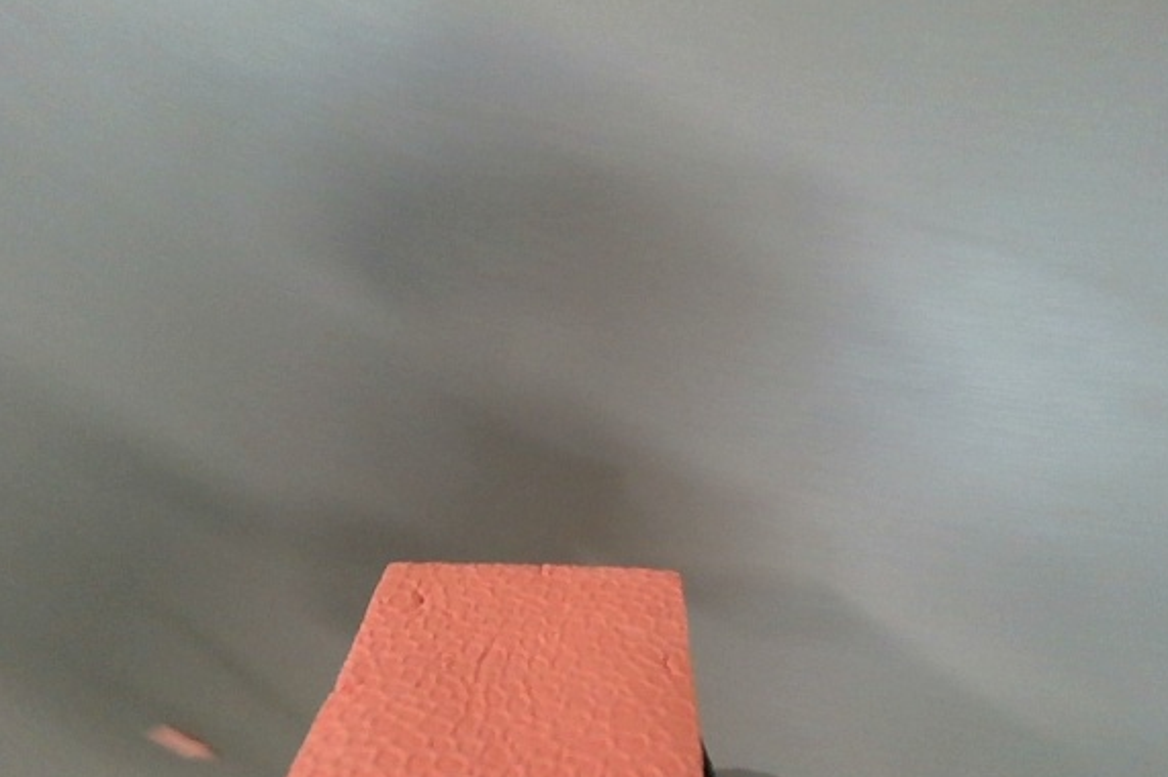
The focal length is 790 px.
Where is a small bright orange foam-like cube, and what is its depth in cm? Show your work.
Pixel: (498, 773)
Opposite edges: (303, 746), (700, 746)
Size in pixels = 700 - 303 = 397 px
Actual size ≈ 5.7 cm
Depth = focal length · actual size / size in pixels = 790 · 5.7 / 397 = 11.3 cm
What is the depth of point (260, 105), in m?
0.214
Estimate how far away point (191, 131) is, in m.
0.219
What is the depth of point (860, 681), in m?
0.212
